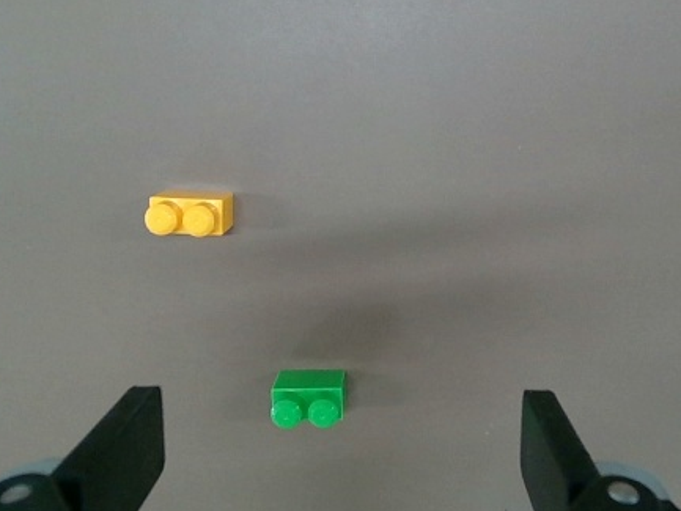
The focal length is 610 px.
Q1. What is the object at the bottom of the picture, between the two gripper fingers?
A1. A green toy brick

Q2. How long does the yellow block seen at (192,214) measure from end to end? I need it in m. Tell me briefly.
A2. Roughly 0.070 metres.

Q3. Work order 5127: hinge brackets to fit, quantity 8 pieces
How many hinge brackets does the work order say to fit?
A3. The work order says to fit 8 pieces.

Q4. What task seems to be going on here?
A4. A gripper seems to be getting ready to pick up a toy brick.

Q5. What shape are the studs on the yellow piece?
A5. Round, like short cylinders

